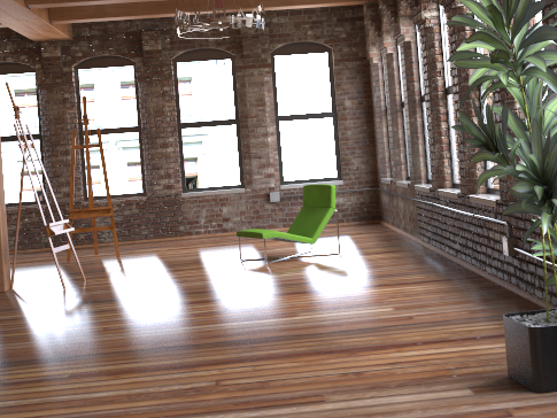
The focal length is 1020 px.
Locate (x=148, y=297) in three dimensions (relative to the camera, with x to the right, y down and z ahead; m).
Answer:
(-1.15, 0.78, 9.20)

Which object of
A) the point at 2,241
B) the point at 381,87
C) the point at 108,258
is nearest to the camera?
the point at 2,241

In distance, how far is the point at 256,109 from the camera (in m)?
15.4

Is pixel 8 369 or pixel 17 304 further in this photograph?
pixel 17 304

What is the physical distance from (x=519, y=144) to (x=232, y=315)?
3593 mm

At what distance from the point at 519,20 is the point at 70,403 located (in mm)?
2985

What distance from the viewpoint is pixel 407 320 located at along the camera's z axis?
6.93m

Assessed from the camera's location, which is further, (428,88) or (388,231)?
(388,231)

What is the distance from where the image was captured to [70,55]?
1519 cm

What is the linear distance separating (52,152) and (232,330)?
8.83 metres

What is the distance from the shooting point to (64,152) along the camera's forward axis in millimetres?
15301

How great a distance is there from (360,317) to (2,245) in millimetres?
4767

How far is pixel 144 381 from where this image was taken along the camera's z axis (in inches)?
227

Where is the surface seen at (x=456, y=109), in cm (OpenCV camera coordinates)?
(165, -92, 934)

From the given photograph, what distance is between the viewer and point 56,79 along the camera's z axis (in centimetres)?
1520

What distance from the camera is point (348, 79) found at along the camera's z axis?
1539 cm

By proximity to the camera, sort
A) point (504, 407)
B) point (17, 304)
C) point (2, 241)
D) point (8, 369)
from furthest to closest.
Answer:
1. point (2, 241)
2. point (17, 304)
3. point (8, 369)
4. point (504, 407)

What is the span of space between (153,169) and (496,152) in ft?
35.8

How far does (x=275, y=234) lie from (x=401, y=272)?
2009mm

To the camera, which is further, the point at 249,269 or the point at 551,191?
the point at 249,269

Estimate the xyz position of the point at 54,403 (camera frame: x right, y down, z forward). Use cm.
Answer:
(-116, 100, 544)

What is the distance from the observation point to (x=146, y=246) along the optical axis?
1469 centimetres

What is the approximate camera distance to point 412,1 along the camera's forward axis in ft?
34.8
